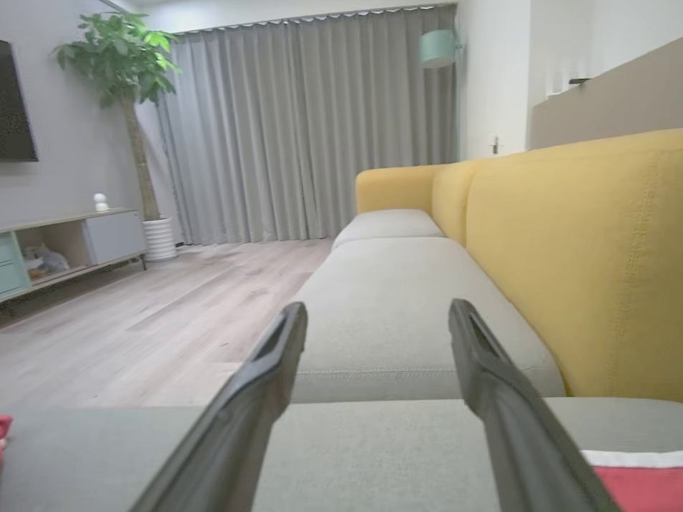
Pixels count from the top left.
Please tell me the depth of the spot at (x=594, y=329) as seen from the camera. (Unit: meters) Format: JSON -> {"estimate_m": 0.49}
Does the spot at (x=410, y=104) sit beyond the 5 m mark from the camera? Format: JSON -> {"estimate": false}
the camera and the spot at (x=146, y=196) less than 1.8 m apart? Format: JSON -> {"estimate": false}
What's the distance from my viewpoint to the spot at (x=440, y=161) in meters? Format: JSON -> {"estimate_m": 3.48}
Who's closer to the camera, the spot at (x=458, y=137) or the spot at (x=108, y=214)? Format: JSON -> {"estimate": "spot at (x=108, y=214)"}
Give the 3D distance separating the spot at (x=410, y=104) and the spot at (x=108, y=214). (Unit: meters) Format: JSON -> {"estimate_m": 2.69}
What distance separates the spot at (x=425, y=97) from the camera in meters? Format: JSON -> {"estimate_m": 3.40}
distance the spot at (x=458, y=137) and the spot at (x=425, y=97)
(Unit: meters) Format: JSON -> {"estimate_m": 0.49}
